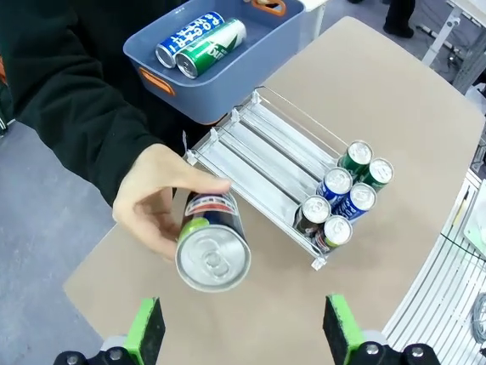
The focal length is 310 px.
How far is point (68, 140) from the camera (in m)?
0.343
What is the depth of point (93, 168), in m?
0.333
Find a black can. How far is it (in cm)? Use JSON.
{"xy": [213, 253], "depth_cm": 20.5}
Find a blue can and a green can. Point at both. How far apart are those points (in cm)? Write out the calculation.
Blue can: at (358, 202), depth ~ 51.7 cm
Green can: at (202, 54), depth ~ 45.0 cm
Difference in the image plane ~ 35.9 cm
Depth difference = 51.7 - 45.0 = 6.7 cm
Total distance = sqrt(difference in the image plane**2 + depth difference**2) = sqrt(35.9**2 + 6.7**2) = 36.5 cm
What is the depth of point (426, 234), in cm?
64.6
